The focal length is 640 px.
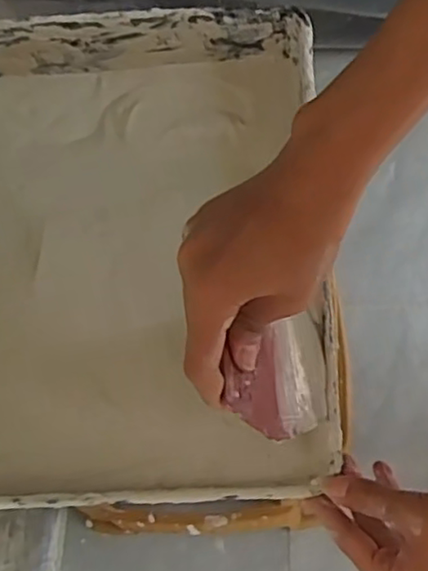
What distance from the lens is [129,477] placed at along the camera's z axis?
40.5cm

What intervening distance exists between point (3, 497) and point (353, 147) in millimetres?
294

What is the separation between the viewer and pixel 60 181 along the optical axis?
1.643ft

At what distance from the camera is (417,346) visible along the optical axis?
90.4 cm

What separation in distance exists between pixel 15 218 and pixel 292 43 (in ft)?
0.83

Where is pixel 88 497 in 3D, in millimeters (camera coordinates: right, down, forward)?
(-75, 129, 390)

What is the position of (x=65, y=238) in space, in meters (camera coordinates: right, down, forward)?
(-0.107, -0.033, 0.475)

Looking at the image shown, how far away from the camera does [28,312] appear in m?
0.45

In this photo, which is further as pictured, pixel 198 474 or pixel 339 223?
pixel 198 474

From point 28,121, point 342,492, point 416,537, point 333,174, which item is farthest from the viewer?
point 28,121

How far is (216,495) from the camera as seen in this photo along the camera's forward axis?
15.04 inches

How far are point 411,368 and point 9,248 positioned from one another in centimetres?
61.6

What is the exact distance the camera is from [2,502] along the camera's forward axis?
39.6cm

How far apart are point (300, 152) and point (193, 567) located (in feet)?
2.25

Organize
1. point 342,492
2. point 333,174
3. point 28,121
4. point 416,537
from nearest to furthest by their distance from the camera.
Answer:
point 333,174
point 416,537
point 342,492
point 28,121

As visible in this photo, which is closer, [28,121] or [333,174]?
[333,174]

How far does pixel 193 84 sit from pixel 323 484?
0.33 meters

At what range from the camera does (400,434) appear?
855 mm

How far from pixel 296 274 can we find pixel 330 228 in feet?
0.09

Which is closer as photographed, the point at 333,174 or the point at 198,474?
the point at 333,174

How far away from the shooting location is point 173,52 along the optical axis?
52.3 centimetres

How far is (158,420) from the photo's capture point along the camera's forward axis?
1.362 ft

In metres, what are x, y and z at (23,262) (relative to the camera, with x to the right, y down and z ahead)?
(-0.136, -0.016, 0.470)
